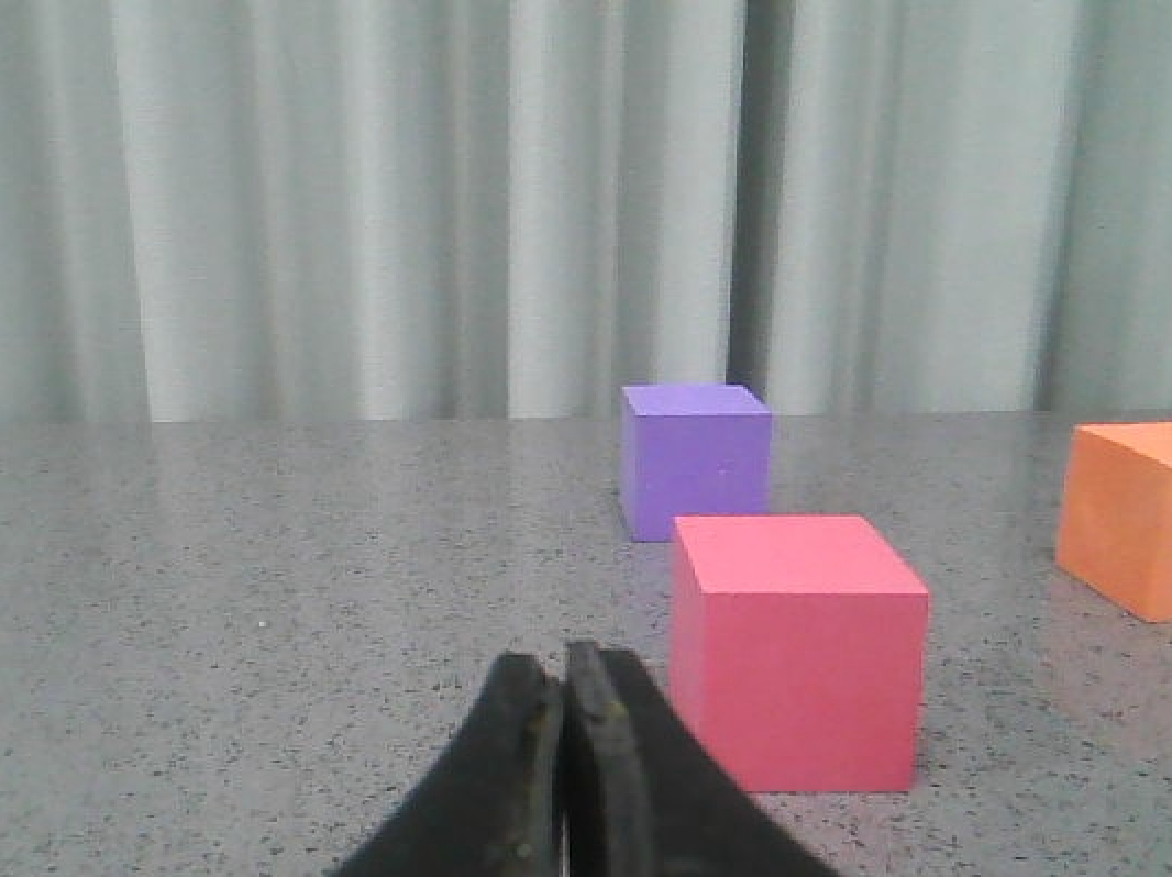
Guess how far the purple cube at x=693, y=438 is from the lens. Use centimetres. 47.9
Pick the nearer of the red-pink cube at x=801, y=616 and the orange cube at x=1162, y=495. red-pink cube
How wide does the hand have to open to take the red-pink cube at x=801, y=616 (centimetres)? 7.4
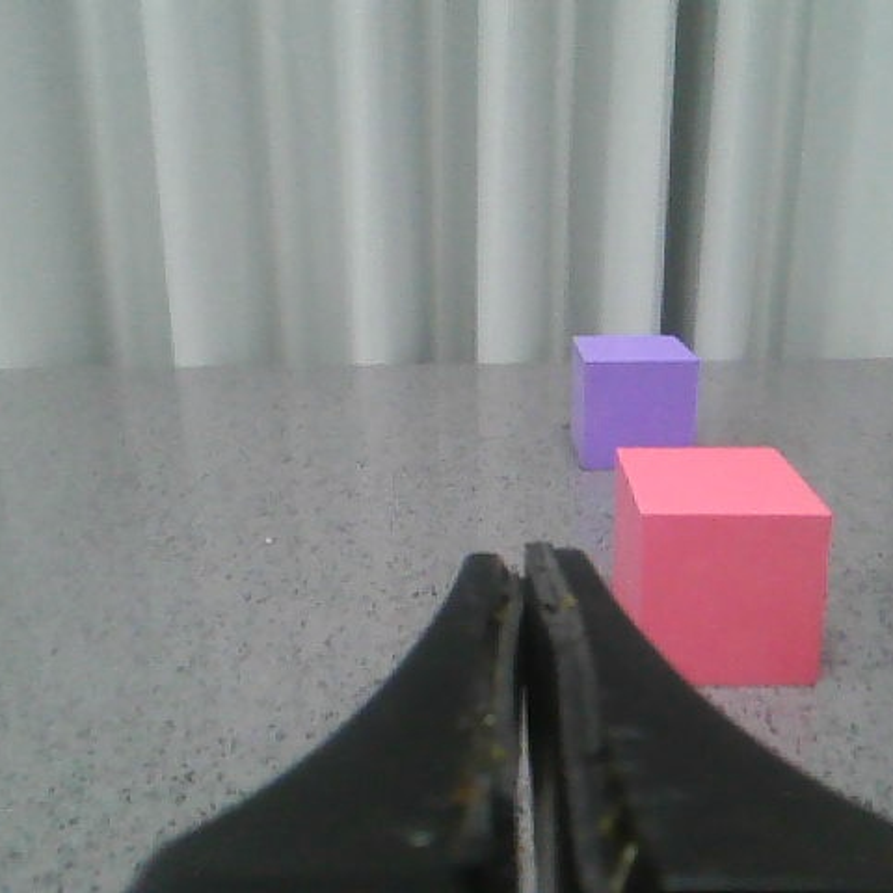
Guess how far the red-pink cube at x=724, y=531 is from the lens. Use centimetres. 28.6
